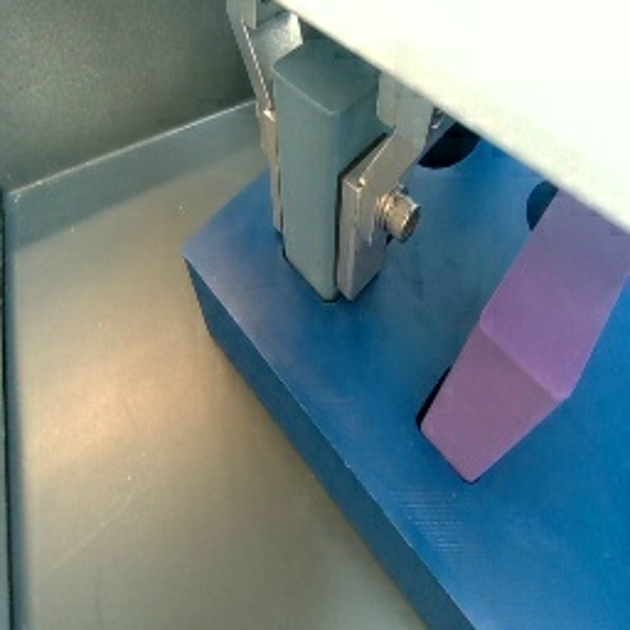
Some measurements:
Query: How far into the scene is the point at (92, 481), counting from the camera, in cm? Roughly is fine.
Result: 16 cm
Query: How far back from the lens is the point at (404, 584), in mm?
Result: 135 mm
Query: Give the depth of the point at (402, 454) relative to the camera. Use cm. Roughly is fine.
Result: 12 cm
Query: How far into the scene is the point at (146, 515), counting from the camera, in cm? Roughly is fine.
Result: 16 cm
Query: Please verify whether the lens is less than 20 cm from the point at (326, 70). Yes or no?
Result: yes
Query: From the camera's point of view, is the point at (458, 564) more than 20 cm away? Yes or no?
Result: no
